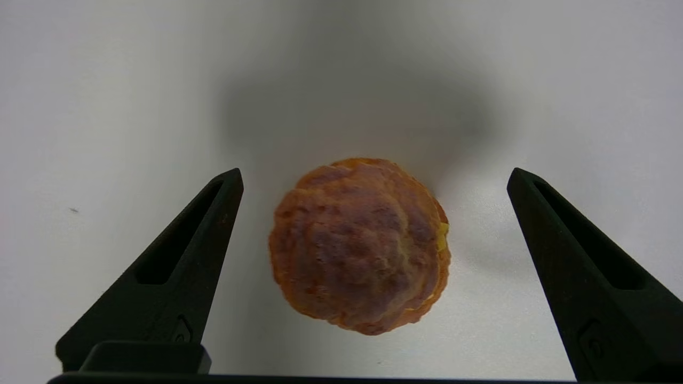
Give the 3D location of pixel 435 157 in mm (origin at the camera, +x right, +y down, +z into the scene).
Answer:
(45, -19, 170)

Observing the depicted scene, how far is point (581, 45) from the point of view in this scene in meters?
0.16

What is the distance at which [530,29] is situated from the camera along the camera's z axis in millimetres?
158

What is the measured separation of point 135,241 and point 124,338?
132mm

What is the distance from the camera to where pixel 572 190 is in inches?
6.79

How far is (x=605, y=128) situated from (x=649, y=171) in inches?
1.26

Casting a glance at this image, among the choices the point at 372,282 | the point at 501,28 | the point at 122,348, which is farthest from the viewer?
the point at 501,28

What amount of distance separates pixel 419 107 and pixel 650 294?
115 millimetres

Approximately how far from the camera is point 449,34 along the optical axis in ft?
0.52

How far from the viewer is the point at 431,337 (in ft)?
0.62

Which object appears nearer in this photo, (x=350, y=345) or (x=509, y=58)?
(x=509, y=58)

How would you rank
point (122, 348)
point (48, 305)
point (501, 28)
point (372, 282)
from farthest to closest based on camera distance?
point (48, 305), point (501, 28), point (372, 282), point (122, 348)

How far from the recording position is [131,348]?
0.06m

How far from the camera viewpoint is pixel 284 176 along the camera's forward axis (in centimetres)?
17.3

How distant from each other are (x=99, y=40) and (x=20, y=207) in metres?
0.10

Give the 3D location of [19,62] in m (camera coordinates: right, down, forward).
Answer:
(-0.154, -0.064, 0.164)

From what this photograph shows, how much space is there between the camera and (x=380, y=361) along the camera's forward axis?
7.54 inches

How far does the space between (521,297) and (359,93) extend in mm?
136

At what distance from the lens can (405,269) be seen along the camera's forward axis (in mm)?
123

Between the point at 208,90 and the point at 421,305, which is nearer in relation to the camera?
the point at 421,305

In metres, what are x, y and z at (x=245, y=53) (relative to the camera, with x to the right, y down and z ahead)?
(-0.046, -0.067, 0.162)

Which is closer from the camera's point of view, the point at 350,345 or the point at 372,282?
the point at 372,282

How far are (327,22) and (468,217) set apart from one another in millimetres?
116
